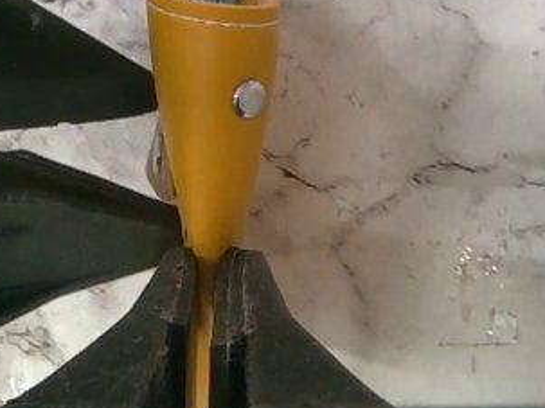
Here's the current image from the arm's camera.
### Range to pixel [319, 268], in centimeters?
20.7

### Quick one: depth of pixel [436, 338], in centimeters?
19.0

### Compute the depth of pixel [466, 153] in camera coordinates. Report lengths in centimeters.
17.8

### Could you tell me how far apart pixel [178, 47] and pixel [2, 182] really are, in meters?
0.042

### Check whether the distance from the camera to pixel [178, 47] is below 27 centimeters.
yes

